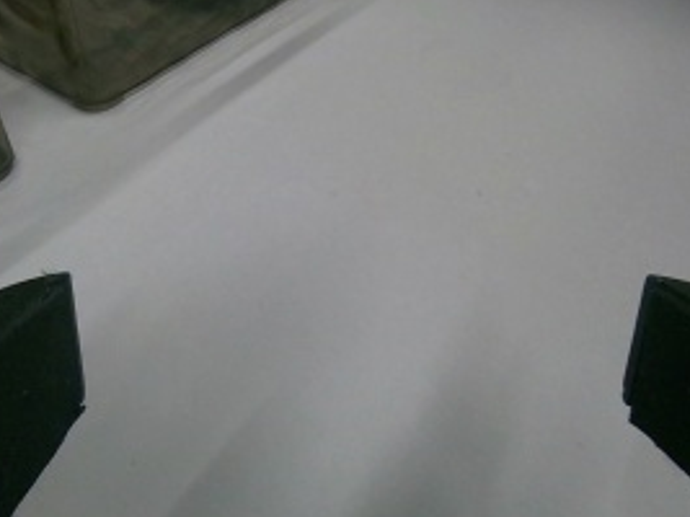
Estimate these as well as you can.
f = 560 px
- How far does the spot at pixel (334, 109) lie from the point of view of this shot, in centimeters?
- Approx. 22.2 centimeters.
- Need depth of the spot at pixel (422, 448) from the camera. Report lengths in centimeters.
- Approx. 13.9 centimeters.
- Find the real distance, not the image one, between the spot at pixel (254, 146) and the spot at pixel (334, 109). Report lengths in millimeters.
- Approx. 39 millimeters.
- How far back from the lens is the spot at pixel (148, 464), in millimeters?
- Approx. 126 millimeters.
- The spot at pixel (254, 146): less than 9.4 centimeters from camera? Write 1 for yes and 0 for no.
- 0
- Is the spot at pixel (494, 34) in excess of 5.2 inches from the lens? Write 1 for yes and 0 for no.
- 1
